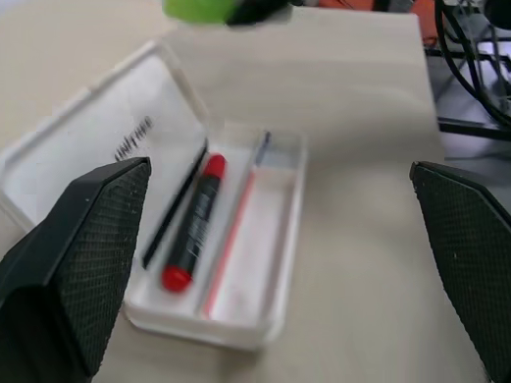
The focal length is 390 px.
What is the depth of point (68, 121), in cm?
21.0
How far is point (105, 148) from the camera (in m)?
0.227
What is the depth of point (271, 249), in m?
0.240
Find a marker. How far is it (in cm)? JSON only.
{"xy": [180, 265], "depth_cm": 21.6}
